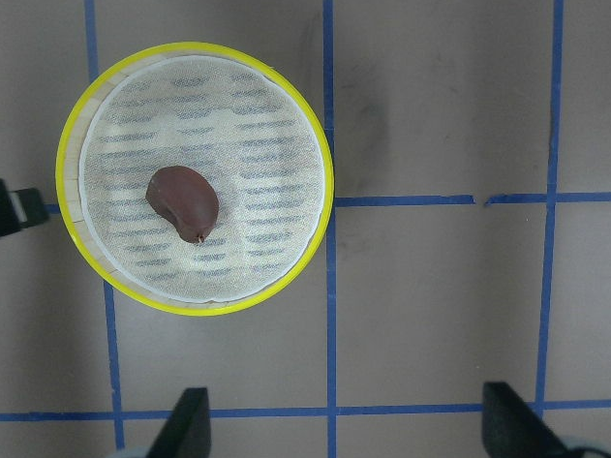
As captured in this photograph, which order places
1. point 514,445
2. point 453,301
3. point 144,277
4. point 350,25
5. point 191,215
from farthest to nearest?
point 453,301 > point 350,25 > point 144,277 > point 191,215 > point 514,445

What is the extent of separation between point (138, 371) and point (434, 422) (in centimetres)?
34.0

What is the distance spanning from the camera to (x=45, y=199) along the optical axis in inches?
18.91

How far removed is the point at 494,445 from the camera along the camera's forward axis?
5.37 inches

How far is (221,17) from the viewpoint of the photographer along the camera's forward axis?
45.2 centimetres

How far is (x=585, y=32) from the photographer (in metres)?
0.45

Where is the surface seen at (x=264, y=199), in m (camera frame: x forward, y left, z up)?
(0.399, 0.036, 0.026)

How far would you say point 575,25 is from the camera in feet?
1.47

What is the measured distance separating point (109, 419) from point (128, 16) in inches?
17.33

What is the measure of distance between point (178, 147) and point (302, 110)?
0.12 meters

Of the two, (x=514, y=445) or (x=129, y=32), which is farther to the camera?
(x=129, y=32)

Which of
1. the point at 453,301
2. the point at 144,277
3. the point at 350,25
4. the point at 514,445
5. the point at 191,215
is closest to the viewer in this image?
the point at 514,445

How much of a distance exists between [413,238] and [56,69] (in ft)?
1.35

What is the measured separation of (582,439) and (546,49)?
1.438 ft

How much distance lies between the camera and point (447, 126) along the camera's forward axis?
1.523 ft

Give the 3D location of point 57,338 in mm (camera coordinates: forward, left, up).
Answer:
(503, 276, -122)

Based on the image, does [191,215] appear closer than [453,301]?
Yes

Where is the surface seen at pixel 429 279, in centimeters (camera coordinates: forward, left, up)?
(48.8, -13.6, -5.5)

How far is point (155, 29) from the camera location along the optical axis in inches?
17.90

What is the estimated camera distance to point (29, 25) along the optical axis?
0.46 m

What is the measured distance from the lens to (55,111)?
467mm

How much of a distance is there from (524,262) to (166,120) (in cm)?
39.4

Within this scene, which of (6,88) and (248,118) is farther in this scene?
(6,88)
